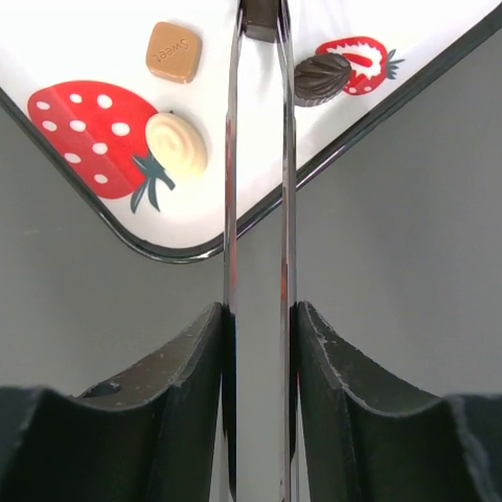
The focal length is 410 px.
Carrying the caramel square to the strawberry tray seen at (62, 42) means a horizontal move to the left in the frame.
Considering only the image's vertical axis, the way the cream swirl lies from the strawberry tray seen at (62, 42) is down.
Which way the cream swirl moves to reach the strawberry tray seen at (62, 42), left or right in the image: left.
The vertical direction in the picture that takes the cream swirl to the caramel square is up.
